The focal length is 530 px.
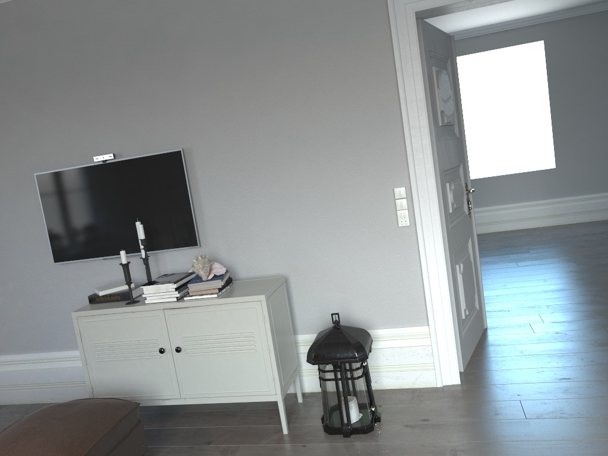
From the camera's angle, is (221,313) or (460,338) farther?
(460,338)

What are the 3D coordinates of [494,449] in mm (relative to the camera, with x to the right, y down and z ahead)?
(849, 1002, 2349)

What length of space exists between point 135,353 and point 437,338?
1.69 metres

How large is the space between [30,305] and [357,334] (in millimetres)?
2360

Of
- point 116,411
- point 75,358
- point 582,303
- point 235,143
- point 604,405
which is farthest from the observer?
point 582,303

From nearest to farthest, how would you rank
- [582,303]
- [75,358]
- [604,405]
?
[604,405] → [75,358] → [582,303]

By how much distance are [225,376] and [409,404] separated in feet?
3.31

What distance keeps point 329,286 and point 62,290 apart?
184cm

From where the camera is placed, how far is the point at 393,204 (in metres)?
2.96

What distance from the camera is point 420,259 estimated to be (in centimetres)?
297

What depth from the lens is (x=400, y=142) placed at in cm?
289

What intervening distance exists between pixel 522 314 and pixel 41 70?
3751 mm

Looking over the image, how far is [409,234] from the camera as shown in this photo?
2.96 m

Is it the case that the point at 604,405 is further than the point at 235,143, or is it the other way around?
the point at 235,143

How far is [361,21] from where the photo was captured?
9.32 ft

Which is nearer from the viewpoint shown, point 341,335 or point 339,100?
point 341,335

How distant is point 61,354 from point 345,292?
2.04 metres

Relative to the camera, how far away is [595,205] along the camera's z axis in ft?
22.8

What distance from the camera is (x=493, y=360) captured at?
10.7 feet

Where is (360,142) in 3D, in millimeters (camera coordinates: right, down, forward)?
(314, -461, 2944)

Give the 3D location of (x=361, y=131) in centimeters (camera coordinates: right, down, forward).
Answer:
(32, -52, 293)

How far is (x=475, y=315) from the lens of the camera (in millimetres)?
3571

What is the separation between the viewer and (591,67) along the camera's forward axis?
22.1 feet
